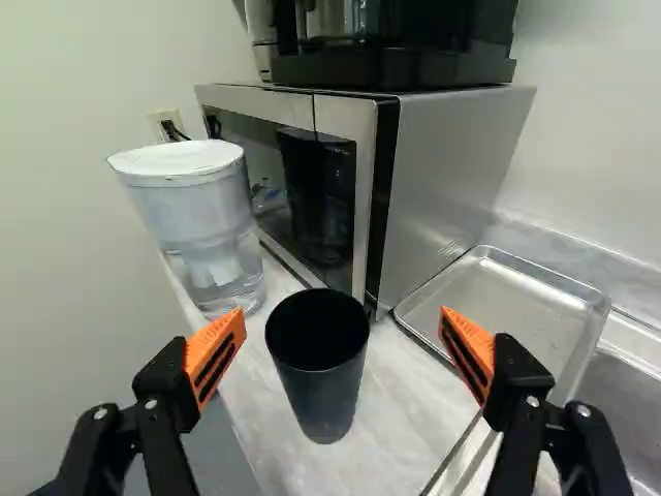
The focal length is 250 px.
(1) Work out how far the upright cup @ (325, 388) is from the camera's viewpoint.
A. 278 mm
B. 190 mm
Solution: B. 190 mm
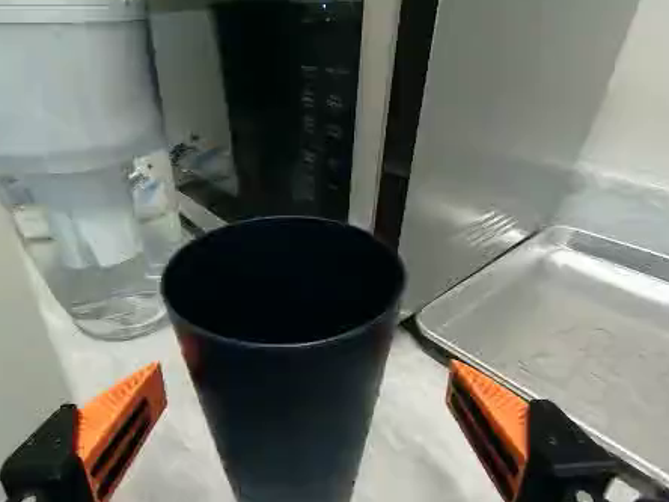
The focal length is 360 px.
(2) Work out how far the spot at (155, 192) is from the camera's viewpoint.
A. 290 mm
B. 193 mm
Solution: A. 290 mm
